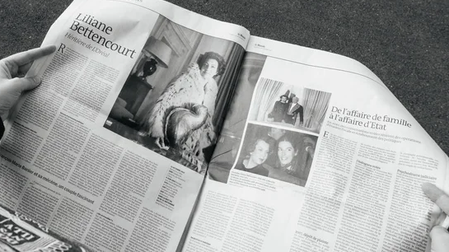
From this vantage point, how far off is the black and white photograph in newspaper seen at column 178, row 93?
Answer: 0.990 metres
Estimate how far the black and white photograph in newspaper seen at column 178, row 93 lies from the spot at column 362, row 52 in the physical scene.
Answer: 0.430 metres
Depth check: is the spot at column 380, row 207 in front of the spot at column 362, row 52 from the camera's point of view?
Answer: yes
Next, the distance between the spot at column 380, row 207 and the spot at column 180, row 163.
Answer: 0.339 metres
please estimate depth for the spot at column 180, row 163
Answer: 0.954 metres
